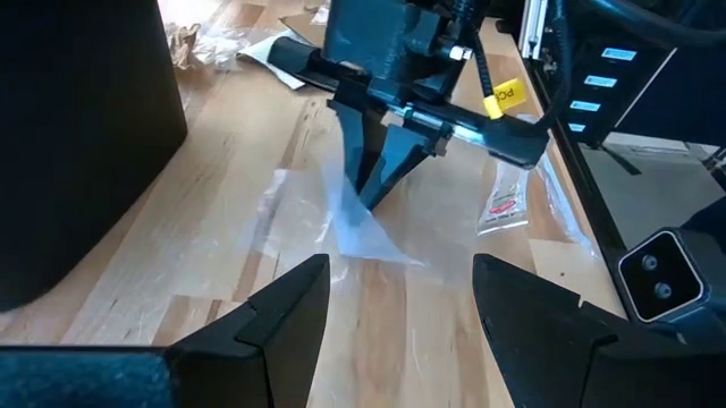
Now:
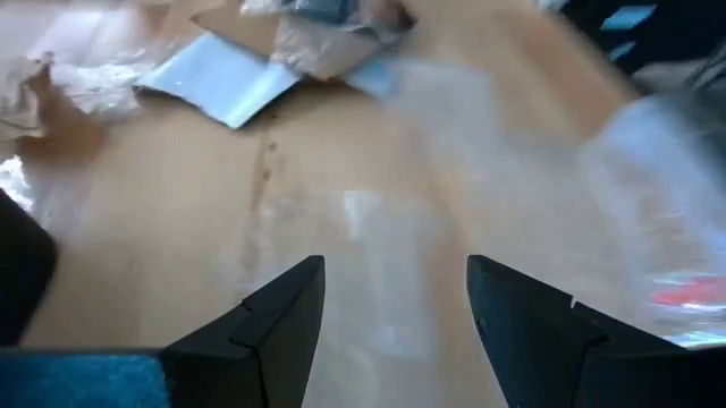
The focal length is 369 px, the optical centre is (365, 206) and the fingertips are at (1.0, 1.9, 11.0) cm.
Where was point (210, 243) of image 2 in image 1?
[268, 144]
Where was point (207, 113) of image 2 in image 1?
[278, 77]
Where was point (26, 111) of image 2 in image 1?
[174, 53]
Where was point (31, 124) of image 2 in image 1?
[180, 61]
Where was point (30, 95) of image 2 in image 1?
[181, 46]
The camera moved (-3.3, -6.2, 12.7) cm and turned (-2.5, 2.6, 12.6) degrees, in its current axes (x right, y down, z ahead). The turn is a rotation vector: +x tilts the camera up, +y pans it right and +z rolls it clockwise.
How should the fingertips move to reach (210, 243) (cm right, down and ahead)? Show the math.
In image 1: (268, 144)
Lens distortion: small
Without the rotation = (268, 144) rotated by (2.5, -2.6, -12.6) degrees = (236, 152)
Shift in y = 152 - 243 = -91 px
Pixels from centre = 152 - 206 = -54 px
Depth = (focal length · move down - pixels from centre · move ahead) / shift = (369 · (-6.2) - (-54) · 12.7) / (-91) = (-2287.8 - (-685.8)) / (-91) = -1602 / (-91) = 17.6 cm
Right of the camera = (x - centre x) · depth / focal length = (210 - 365) · 17.6 / 369 = -7.4 cm
Down from the camera = (y - centre y) · depth / focal length = (243 - 206) · 17.6 / 369 = 1.8 cm
From the fingertips = (right, down, depth) - fingertips = (-7.4, 1.8, 17.6) - (1.0, 1.9, 11.0) = (-8.4, -0.1, 6.6) cm
Between the fingers? no
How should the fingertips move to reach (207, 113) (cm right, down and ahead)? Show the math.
In image 1: (278, 77)
Lens distortion: small, but the parallax is too slight for a reliable depth
Estimated depth ≈ 22.3 cm
Right of the camera ≈ -9.7 cm
Down from the camera ≈ -5.7 cm
From the fingertips = (right, down, depth) - fingertips = (-9.7, -5.7, 22.3) - (1.0, 1.9, 11.0) = (-10.7, -7.6, 11.3) cm
Between the fingers? no
